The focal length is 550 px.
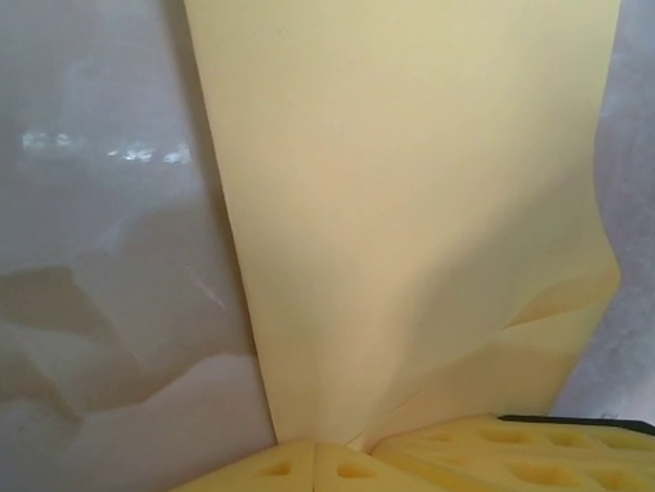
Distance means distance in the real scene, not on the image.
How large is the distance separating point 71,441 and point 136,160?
3.6cm

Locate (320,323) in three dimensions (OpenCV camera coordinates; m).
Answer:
(-0.001, 0.012, 0.085)

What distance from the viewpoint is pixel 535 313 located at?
0.404 ft

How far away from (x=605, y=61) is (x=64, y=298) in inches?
4.71

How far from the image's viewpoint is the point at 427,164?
0.304 ft

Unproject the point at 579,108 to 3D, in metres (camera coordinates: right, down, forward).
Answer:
(0.054, -0.029, 0.118)

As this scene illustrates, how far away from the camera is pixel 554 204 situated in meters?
0.12

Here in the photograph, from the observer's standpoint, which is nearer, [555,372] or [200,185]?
[200,185]

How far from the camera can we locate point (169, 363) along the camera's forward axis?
0.239 feet

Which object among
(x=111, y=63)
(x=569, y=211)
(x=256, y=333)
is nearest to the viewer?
(x=111, y=63)

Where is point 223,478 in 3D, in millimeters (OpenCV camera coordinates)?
(-14, 32, 74)

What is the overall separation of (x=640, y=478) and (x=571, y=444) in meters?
0.02

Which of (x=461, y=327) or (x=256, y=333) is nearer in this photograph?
(x=256, y=333)

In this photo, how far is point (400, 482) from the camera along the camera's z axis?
0.07 meters

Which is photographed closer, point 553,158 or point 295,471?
point 295,471

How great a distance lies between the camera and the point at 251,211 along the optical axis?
7.4 centimetres

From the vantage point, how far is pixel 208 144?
0.07 meters

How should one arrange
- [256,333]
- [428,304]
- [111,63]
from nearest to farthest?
1. [111,63]
2. [256,333]
3. [428,304]

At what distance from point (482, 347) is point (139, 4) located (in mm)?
89

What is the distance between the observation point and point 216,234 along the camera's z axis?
2.87 inches

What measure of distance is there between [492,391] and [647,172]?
0.263ft

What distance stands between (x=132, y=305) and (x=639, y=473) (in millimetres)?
85

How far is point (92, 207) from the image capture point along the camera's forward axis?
6.2 cm
